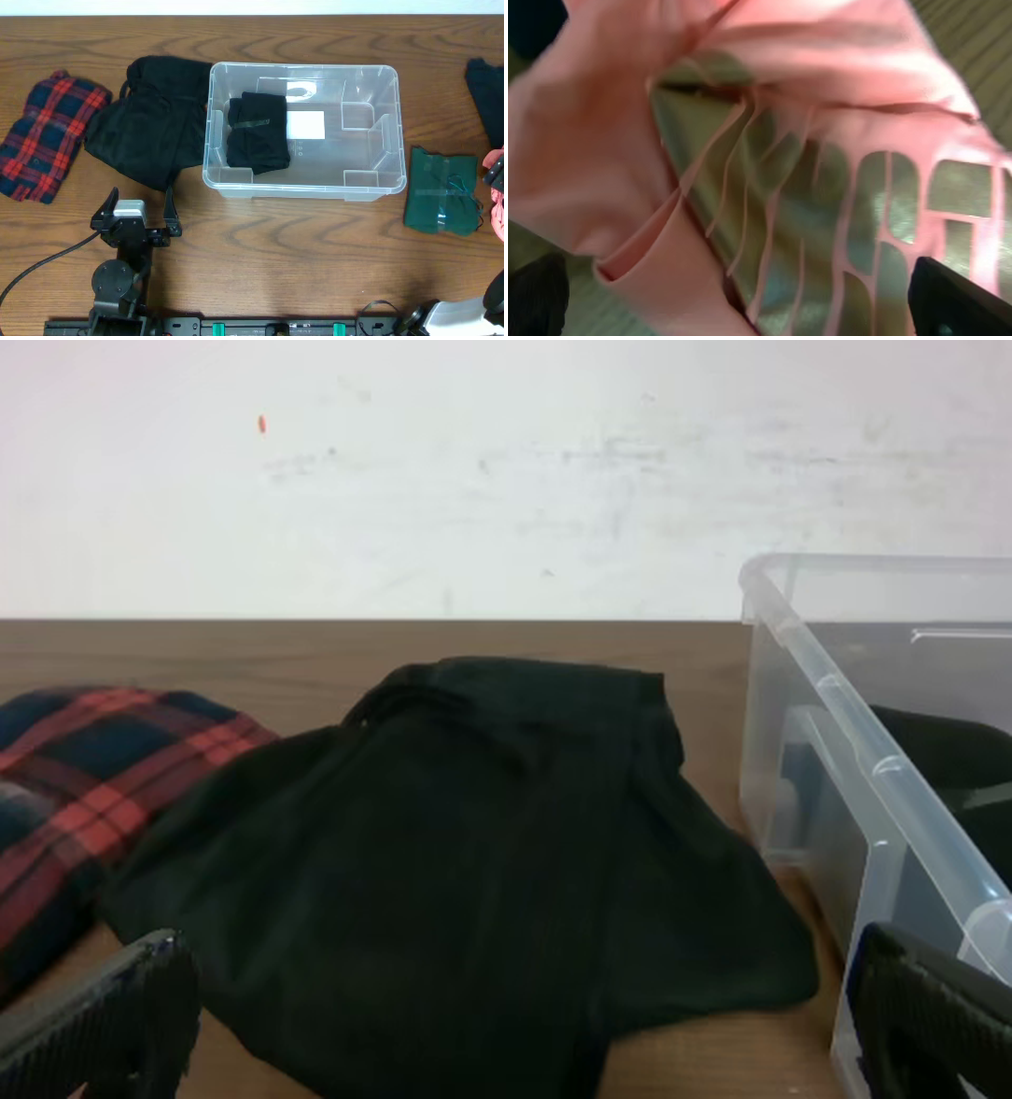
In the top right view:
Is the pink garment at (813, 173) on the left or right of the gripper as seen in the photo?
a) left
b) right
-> b)
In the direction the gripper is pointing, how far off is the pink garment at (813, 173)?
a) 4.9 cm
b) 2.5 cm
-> b)
